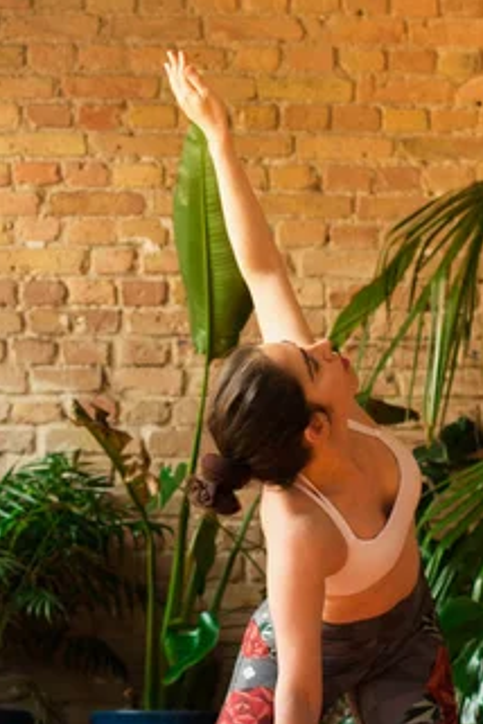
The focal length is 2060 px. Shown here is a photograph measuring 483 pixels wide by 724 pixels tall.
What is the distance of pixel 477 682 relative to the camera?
4749 millimetres

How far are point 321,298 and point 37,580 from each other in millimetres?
1160

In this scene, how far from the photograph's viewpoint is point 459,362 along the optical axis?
5712mm

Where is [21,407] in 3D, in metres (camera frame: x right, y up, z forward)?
(-0.61, -0.13, 5.72)

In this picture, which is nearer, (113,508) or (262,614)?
(262,614)

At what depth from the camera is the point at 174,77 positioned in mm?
3443

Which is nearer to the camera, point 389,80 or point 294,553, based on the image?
point 294,553

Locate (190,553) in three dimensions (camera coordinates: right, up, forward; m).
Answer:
(-0.13, -0.49, 5.30)

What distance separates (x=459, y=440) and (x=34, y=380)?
1.19 metres

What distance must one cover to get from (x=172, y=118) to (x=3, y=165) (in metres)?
0.49

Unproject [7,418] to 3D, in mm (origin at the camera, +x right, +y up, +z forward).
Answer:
(-645, -157, 5717)

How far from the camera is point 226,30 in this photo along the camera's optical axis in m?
5.91

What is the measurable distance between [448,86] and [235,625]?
1.65 metres

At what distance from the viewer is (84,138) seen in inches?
230

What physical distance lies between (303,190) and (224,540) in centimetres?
101

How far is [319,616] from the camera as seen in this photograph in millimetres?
2807

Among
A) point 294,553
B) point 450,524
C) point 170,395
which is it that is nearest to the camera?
point 294,553

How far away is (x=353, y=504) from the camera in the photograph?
292 cm

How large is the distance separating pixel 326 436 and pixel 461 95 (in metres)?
3.18

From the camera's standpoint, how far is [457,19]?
5.93 meters

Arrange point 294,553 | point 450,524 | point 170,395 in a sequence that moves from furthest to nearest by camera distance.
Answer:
1. point 170,395
2. point 450,524
3. point 294,553

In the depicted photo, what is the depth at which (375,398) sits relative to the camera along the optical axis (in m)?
5.61
